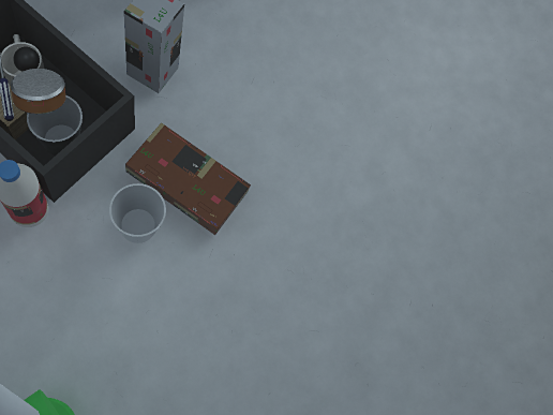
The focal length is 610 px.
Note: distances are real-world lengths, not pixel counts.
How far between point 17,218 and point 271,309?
1.466 feet

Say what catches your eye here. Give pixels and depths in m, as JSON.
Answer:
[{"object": "screwdriver", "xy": [4, 92], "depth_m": 0.971}, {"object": "cup", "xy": [137, 211], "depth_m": 1.036}, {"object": "box", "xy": [188, 178], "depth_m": 1.043}]

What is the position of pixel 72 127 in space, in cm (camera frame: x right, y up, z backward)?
(-36.5, 14.4, -105.5)

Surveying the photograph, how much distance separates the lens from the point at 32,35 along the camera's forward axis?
1.063 meters

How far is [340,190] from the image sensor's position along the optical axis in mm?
1135

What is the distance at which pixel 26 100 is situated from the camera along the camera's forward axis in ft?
3.014

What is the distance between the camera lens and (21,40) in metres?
1.103

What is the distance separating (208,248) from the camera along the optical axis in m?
1.045

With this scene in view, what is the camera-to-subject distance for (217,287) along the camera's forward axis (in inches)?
40.34

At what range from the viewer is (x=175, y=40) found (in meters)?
1.039

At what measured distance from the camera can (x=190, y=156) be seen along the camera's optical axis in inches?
41.67

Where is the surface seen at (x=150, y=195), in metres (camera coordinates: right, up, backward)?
(-0.209, 0.020, -0.992)
